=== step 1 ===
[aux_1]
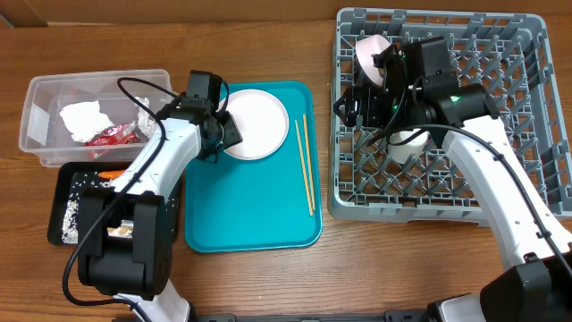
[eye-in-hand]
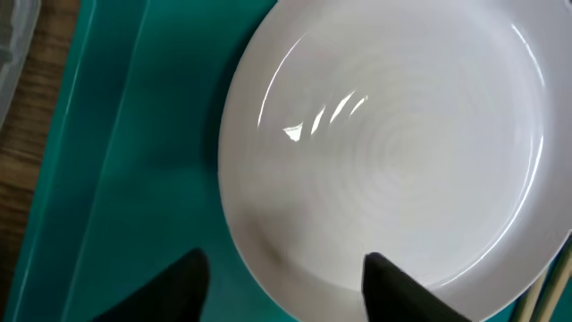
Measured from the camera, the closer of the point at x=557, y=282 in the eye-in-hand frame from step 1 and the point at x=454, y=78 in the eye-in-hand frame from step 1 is the point at x=454, y=78 in the eye-in-hand frame from step 1.
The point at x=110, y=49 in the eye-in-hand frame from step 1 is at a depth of 112 mm.
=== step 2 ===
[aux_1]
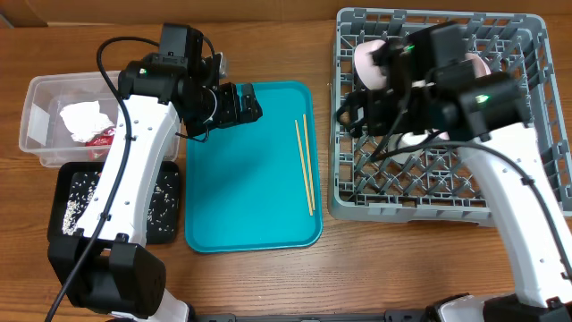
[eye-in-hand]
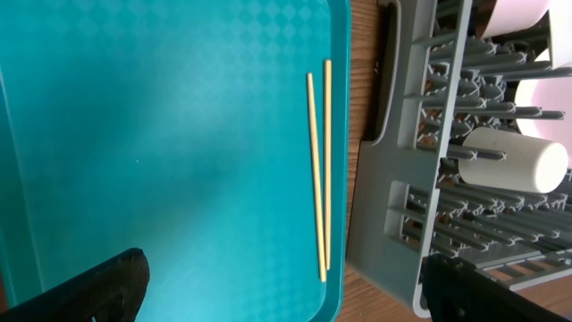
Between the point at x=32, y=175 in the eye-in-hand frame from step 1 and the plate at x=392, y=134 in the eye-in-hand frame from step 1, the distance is 163 mm.
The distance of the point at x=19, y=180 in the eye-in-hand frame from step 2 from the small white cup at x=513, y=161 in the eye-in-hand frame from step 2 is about 462 mm.
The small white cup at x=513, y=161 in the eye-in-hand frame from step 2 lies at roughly 315 mm from the camera.
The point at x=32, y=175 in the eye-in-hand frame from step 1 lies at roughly 123 mm from the camera.
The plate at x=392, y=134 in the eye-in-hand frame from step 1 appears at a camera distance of 141 mm.
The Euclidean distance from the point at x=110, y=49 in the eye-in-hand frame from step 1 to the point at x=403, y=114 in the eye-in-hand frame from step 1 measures 130 mm.
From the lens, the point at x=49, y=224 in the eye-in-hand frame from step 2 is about 229 mm away.
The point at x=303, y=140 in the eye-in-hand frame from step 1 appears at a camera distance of 133 mm.
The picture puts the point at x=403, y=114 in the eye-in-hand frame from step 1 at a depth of 141 mm.
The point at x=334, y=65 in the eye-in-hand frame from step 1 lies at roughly 129 mm from the camera.
